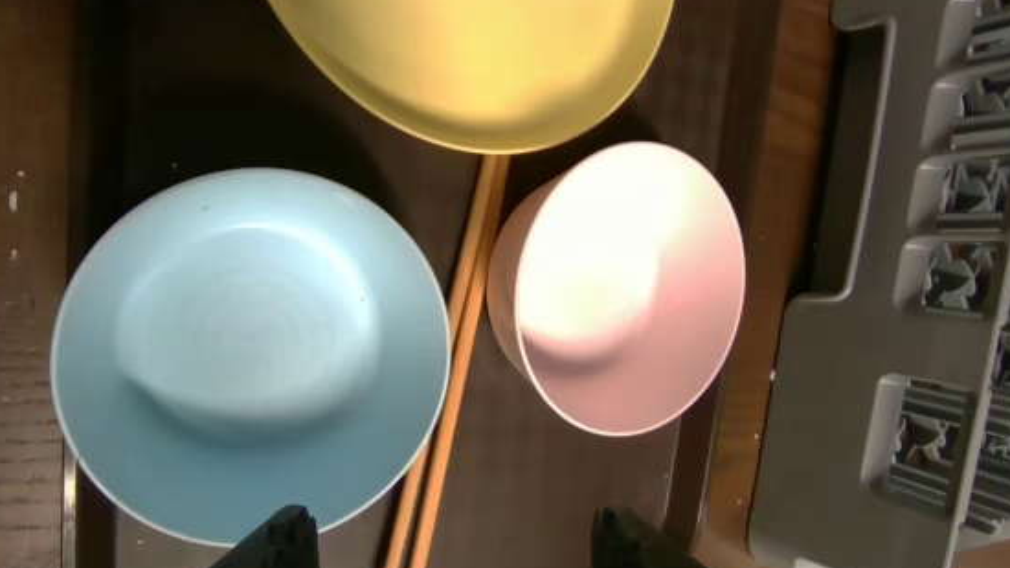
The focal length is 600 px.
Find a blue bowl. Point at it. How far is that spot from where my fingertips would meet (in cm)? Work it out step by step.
Where the fingertips would meet: pixel (445, 536), depth ≈ 9.5 cm
Blue bowl: pixel (252, 350), depth ≈ 22.6 cm
Forward = object depth - fingertip depth = 22.6 - 9.5 = 13.1 cm
Right of the fingertips ≈ -7.4 cm
Down from the fingertips ≈ -2.4 cm
Distance = sqrt(forward^2 + right^2 + down^2) = sqrt(13.1^2 + (-7.4)^2 + (-2.4)^2) = 15.2 cm
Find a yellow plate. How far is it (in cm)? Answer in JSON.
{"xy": [493, 72], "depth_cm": 24.3}
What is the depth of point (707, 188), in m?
0.248
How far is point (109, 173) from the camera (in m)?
0.202
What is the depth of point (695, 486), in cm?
32.9
